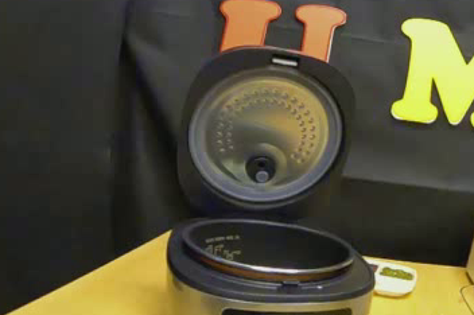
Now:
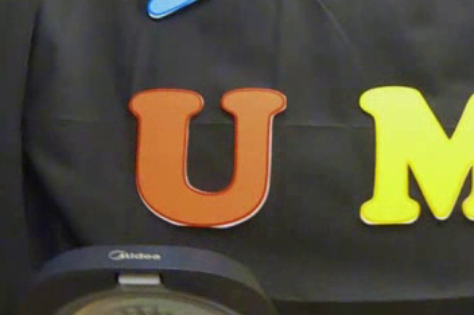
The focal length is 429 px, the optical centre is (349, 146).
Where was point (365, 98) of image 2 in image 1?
[406, 25]
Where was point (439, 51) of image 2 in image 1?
[467, 0]
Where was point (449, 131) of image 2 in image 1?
[467, 59]
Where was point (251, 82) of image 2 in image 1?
[320, 1]
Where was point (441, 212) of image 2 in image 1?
[453, 118]
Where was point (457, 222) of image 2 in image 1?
[465, 129]
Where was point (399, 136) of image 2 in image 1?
[428, 57]
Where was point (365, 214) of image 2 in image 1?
[395, 111]
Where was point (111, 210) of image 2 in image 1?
[189, 85]
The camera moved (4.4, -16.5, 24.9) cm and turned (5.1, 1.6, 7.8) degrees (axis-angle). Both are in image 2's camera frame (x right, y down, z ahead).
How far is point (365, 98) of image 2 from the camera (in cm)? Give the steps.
Match in image 1: (406, 25)
Lens distortion: too large to triangulate
Depth by eye ≈ 83.9 cm
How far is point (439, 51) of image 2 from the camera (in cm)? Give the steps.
Match in image 1: (467, 0)
Lens distortion: too large to triangulate
Depth by eye ≈ 85.9 cm
